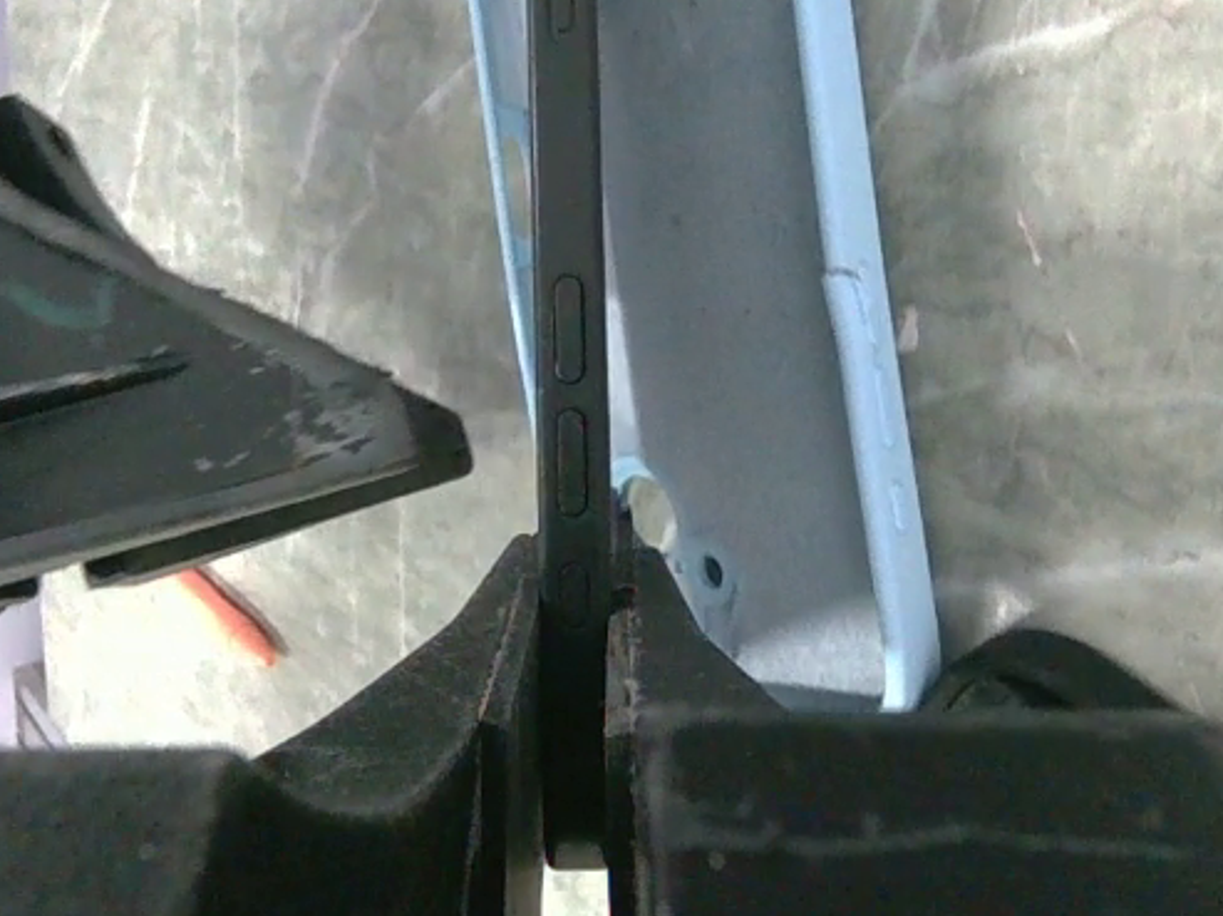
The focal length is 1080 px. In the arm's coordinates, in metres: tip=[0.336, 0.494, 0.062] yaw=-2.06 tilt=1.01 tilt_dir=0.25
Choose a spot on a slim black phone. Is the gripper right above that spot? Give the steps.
Slim black phone: at (576, 559)
Going straight down, the gripper lands at: (795, 509)
Error right in the picture ≈ 0.021 m (as if seen from straight overhead; perspective puts the point's pixel left of the landing spot)
Error up in the picture ≈ 0.010 m (as if seen from straight overhead; perspective puts the point's pixel below the landing spot)
Picture right, in the arm's axes = (cos(yaw), sin(yaw)) = (cos(-2.06), sin(-2.06)) = (-0.470, -0.883)
Picture up, in the arm's axes = (-sin(yaw), cos(yaw)) = (0.883, -0.470)
Move = error right · picture right + error up · picture up = 0.021 · (-0.470, -0.883) + 0.010 · (0.883, -0.470) = (-0.001, -0.023) m
Target = tip + move = (0.336, 0.494) + (-0.001, -0.023) = (0.335, 0.471) m
Length of the move = √((-0.001)² + (-0.023)²) = 0.023 m
Lined up (within 0.02 m)? 0.023 ≥ 0.02, so no
